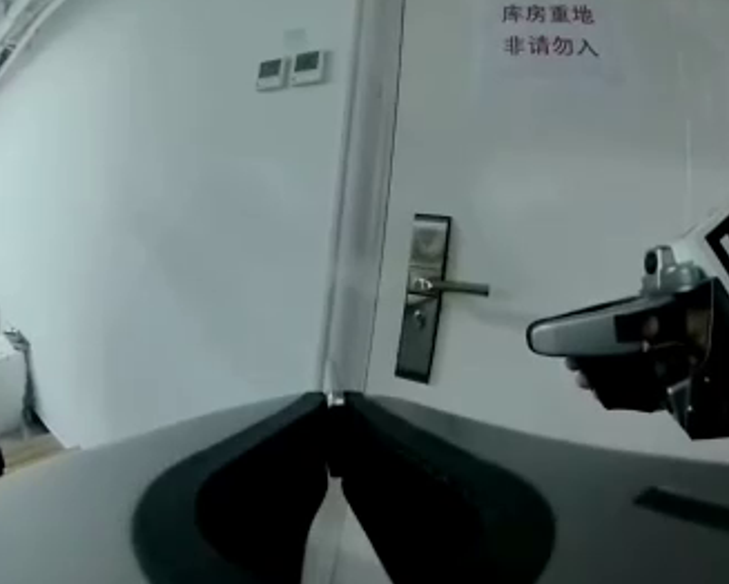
### The point at <108, 402> closer than the lock at <431, 295>?
a) Yes
b) No
b) No

### How far apart, point to point, are the point at <108, 402> and the lock at <431, 295>?
a) 2518 millimetres
b) 1301 millimetres
b) 1301 millimetres

### i need the depth for the point at <511, 357>
a) 624 millimetres
b) 182 millimetres
c) 337 millimetres
a) 624 millimetres

### Tell me the distance from the viewpoint to the point at <96, 257>.
a) 6324 millimetres
b) 3463 millimetres
c) 1038 millimetres
d) 1896 millimetres
c) 1038 millimetres

### what depth is the point at <491, 415> at
a) 650 millimetres
b) 973 millimetres
a) 650 millimetres

### Work out how far the point at <342, 511> is from the camera's viewpoint.
a) 776 millimetres
b) 355 millimetres
c) 1696 millimetres
d) 163 millimetres
a) 776 millimetres

### How far is it from the point at <511, 357> over to the point at <96, 257>?
a) 1365 millimetres
b) 5985 millimetres
c) 2859 millimetres
d) 12530 millimetres
a) 1365 millimetres

